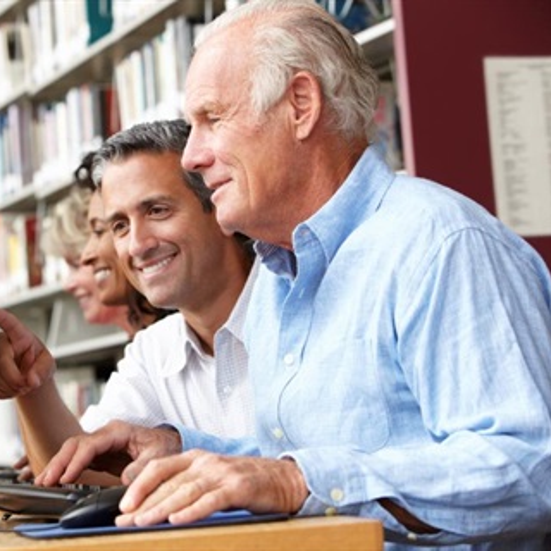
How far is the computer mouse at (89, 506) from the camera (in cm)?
155.2
